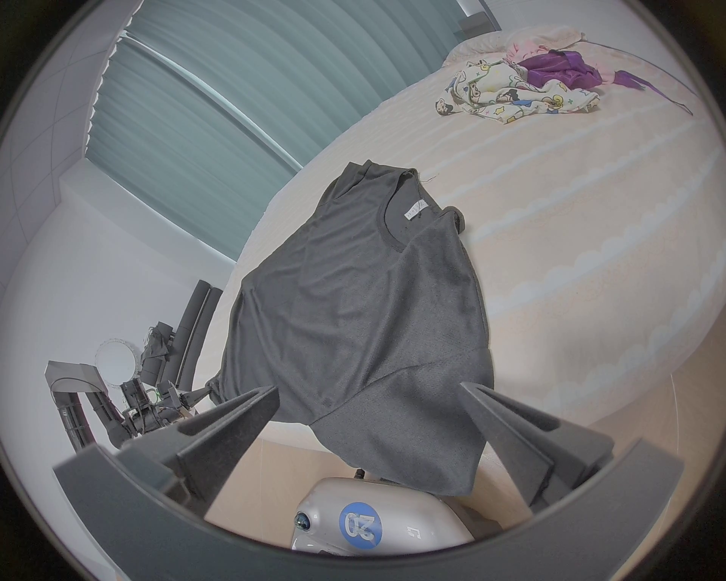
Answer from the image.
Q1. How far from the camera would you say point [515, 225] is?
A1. Approx. 5.8 inches.

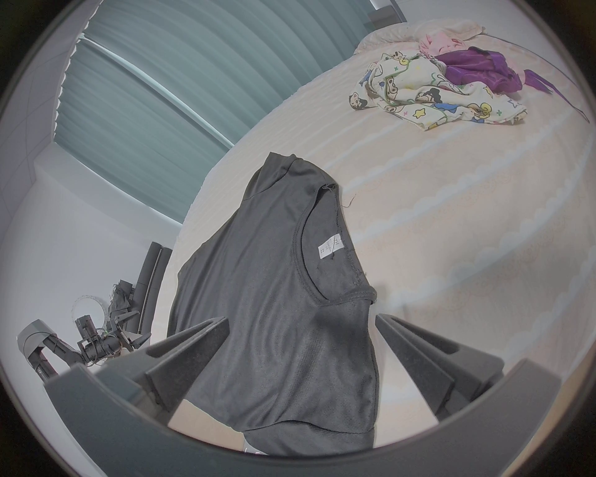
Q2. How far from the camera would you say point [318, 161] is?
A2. Approx. 11.2 inches.

